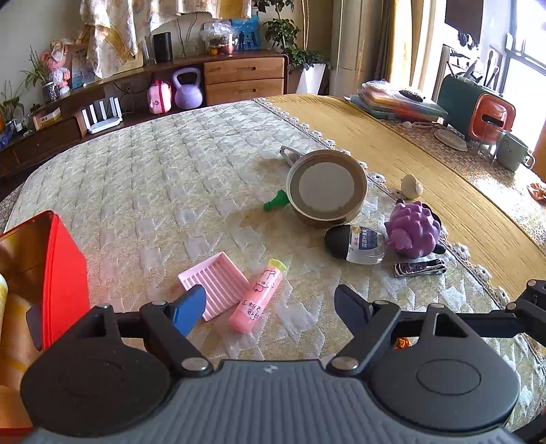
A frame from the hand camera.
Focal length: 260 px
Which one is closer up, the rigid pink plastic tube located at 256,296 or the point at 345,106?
The rigid pink plastic tube located at 256,296.
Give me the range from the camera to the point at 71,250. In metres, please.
~0.174 m.
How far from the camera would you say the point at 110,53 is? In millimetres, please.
~1103 mm.
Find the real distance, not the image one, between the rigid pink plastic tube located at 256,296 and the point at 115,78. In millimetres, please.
~1647 mm.
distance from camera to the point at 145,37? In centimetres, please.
~114.2 cm.
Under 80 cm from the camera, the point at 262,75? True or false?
False.
